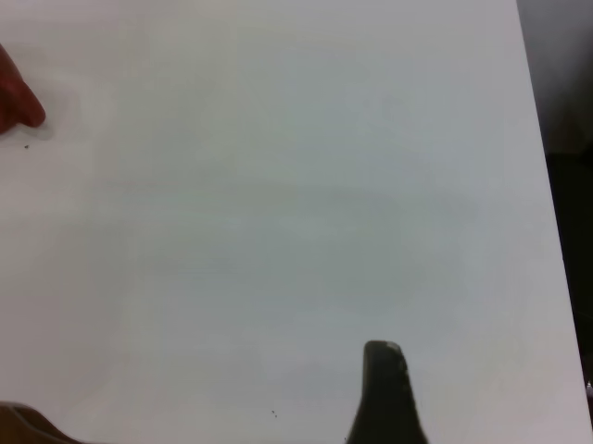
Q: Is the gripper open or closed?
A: The gripper looks open, with a wide gap between the parts at the bottom edge.
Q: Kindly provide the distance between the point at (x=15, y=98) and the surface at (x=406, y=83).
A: Estimated: 0.389 meters.
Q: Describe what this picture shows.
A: A mostly bare, pale tabletop is seen from above, with a red object partly in view at the upper left, dark gripper parts at the bottom edge and a dark area beyond the table on the right.
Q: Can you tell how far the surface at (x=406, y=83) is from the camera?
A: 0.610 meters from the camera.
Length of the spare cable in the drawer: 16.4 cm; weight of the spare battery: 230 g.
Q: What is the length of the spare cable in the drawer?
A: The spare cable in the drawer is 16.4 cm long.
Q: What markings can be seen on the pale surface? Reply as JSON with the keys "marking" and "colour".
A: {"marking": "small scattered specks", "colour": "dark"}
